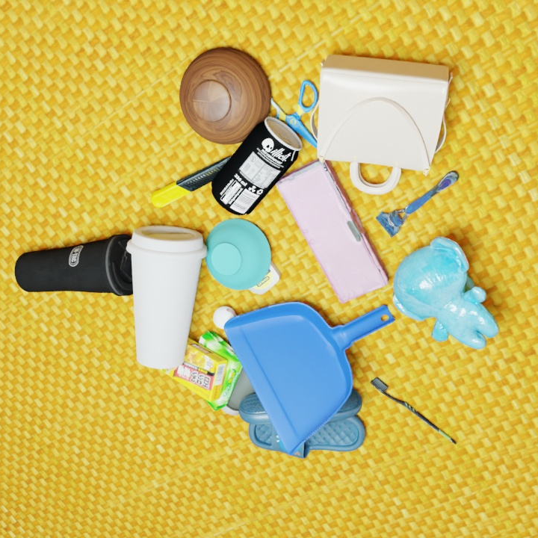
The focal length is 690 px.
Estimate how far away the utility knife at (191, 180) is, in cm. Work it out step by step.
Edge pixels: (150, 198), (229, 159)
Actual span parallel to the image plane ≈ 14.4 cm
Apparent span = √((229 − 150)² + (198 − 159)²) = 88 px
Distance = focal length × actual span ÷ apparent span = 690 × 14.4 ÷ 88 = 112.9 cm
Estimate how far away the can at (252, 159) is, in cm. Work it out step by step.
Edge pixels: (288, 125), (222, 206)
Actual span parallel to the image plane ≈ 16.1 cm
Apparent span = √((288 − 222)² + (206 − 125)²) = 104 px
Distance = focal length × actual span ÷ apparent span = 690 × 16.1 ÷ 104 = 106.8 cm
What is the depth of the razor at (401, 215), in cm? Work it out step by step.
Edge pixels: (385, 230), (454, 170)
Actual span parallel to the image plane ≈ 14.1 cm
Apparent span = √((454 − 385)² + (230 − 170)²) = 91 px
Distance = focal length × actual span ÷ apparent span = 690 × 14.1 ÷ 91 = 106.9 cm
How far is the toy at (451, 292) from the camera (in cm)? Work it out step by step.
Edge pixels: (423, 246), (478, 349)
Actual span parallel to the image plane ≈ 18.0 cm
Apparent span = √((478 − 423)² + (349 − 246)²) = 117 px
Distance = focal length × actual span ÷ apparent span = 690 × 18.0 ÷ 117 = 106.2 cm
